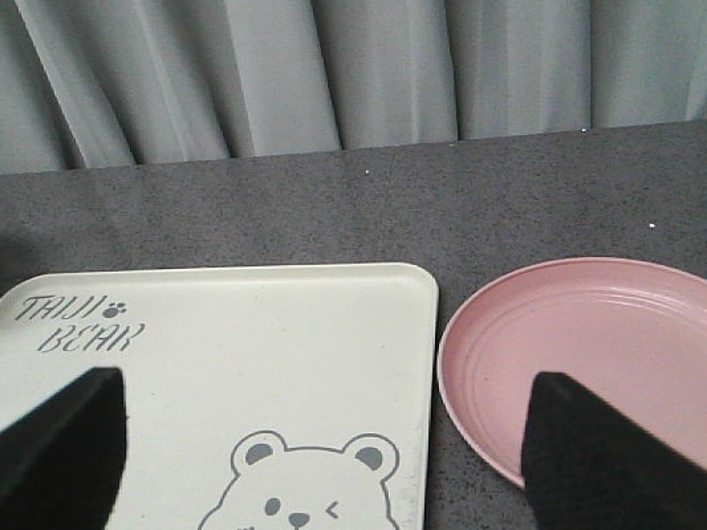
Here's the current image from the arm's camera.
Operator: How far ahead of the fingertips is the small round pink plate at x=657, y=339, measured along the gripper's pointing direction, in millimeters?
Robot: 269 mm
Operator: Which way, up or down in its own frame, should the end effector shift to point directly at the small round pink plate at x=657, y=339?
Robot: Down
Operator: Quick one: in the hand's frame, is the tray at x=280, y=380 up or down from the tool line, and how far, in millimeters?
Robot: Down: 174 mm
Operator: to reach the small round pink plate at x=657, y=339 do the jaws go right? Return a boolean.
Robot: True
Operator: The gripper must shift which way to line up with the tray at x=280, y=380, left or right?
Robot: Left
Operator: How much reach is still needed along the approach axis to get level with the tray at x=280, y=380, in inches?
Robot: 11.5 in
